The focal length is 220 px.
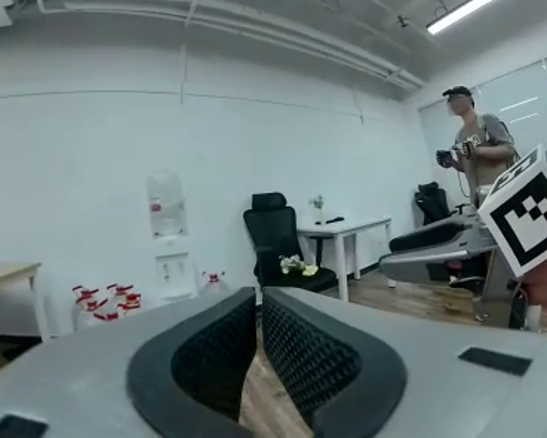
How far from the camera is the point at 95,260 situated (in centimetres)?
140.9

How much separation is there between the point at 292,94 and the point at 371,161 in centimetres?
143.1

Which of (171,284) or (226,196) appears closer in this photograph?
(171,284)

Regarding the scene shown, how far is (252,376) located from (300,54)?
3.345m

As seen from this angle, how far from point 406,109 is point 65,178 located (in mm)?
4898

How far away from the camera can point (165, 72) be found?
1.636 m

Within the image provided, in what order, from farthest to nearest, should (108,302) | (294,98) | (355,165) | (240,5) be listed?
(355,165) → (294,98) → (240,5) → (108,302)

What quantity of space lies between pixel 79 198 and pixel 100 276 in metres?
0.620

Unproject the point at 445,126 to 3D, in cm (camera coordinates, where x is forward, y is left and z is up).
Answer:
(297.1, -284.3, 137.2)

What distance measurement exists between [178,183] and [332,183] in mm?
1713

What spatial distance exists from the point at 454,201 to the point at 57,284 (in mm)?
4924

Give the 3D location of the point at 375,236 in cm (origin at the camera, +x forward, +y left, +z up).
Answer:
(292.5, -137.0, -26.5)

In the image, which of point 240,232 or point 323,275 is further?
point 240,232

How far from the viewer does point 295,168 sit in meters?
2.294

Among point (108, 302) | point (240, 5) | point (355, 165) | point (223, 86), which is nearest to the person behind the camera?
point (108, 302)

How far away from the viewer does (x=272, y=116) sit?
7.145ft

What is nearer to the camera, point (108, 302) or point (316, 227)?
point (108, 302)

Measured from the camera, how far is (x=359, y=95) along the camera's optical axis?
9.574 feet

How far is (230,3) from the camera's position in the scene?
1.317m

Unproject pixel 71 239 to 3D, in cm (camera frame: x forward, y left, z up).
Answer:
(131.8, 148.8, -21.8)

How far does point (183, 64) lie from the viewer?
67.56 inches

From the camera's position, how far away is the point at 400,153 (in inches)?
129.56

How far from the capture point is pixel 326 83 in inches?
102.86
